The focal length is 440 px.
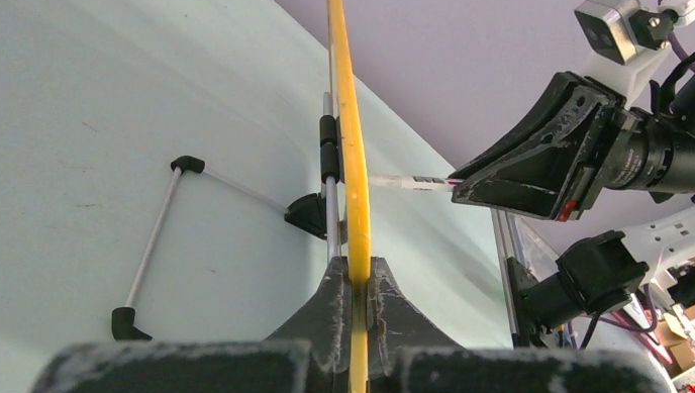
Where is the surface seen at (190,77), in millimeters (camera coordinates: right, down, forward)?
(-147, -112, 418)

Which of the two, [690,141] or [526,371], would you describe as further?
[690,141]

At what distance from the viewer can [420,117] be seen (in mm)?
787

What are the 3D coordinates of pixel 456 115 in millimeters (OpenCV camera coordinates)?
(195, -144, 775)

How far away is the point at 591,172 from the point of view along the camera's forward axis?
1.016 feet

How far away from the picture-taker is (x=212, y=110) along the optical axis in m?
0.408

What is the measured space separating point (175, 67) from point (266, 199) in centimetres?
15.8

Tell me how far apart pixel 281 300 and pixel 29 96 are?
0.210 meters

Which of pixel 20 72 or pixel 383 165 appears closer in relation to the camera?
pixel 20 72

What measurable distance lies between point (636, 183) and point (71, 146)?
403 mm

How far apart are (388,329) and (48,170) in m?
0.260

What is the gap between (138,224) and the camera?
279 mm

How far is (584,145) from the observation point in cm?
30.3

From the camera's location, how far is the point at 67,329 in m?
0.215

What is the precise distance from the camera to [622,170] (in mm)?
316

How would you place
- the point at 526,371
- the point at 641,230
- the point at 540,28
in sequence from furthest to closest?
the point at 540,28, the point at 641,230, the point at 526,371

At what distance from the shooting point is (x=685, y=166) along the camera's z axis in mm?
318

